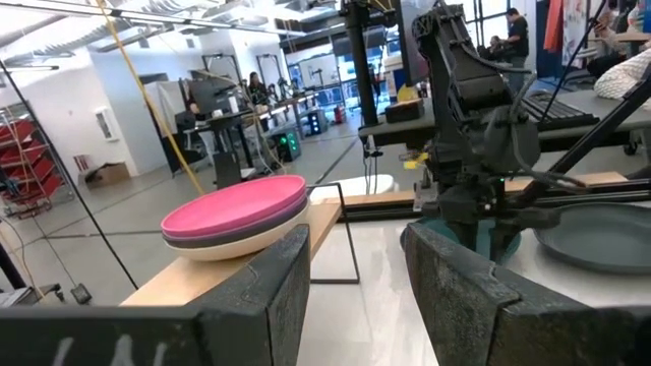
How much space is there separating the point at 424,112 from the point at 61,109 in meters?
6.061

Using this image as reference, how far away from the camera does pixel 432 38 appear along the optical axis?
22.88 inches

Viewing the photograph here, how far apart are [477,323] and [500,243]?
451 millimetres

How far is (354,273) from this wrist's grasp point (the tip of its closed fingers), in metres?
0.503

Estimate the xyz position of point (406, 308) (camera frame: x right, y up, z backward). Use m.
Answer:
(0.115, -0.180, -0.482)

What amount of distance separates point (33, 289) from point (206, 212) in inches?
103.89

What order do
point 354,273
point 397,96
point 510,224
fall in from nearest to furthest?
point 510,224 → point 354,273 → point 397,96

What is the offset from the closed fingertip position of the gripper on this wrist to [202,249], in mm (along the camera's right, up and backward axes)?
(-151, -52, -260)

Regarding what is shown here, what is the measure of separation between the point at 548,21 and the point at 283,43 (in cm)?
413.4

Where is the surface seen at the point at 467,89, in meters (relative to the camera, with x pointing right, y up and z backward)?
(0.191, 0.132, -0.449)

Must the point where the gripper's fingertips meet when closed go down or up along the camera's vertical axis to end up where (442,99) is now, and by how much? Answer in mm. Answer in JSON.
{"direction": "up", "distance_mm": 186}

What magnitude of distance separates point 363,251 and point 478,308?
60.7 centimetres

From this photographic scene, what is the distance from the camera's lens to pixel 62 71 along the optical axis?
4925mm

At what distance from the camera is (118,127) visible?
204.01 inches

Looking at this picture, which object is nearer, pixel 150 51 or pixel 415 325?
pixel 415 325

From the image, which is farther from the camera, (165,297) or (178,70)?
(178,70)

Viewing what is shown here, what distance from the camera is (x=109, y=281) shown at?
234.9 centimetres

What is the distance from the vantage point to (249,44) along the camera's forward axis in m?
5.216

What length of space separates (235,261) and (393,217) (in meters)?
0.445

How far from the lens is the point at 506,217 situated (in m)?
0.454

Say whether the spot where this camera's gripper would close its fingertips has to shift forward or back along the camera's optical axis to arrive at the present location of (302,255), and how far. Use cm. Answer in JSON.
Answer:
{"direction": "back", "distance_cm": 2.1}

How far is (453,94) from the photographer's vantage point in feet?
1.538

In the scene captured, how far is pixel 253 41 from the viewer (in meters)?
5.221

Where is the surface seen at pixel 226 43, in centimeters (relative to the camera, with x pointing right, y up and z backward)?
(-165.8, 232.6, -532.9)

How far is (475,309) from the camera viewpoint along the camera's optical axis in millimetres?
64

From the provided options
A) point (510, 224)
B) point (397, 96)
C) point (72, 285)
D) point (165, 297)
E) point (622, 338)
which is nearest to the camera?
point (622, 338)

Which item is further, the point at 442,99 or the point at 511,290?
the point at 442,99
